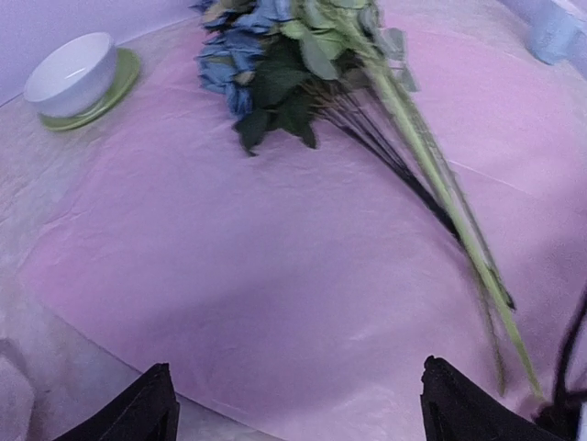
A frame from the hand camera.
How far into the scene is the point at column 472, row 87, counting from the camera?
0.335m.

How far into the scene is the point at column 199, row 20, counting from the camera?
0.404m.

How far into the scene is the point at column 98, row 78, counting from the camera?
0.276m.

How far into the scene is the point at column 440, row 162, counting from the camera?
0.281m.

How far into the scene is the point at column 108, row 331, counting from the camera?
0.216m.

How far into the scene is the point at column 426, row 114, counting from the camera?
0.310m.

